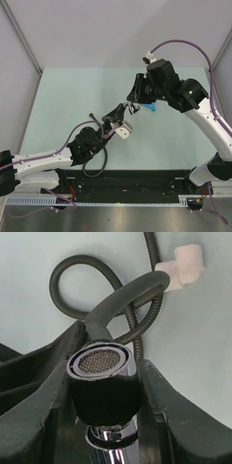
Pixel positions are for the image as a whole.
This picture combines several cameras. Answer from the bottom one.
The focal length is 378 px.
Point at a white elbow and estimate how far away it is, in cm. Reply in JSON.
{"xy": [185, 268], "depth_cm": 45.8}
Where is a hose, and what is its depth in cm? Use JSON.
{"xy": [133, 319], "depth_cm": 51.0}
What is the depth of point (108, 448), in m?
0.13
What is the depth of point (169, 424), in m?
0.08
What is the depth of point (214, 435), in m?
0.08
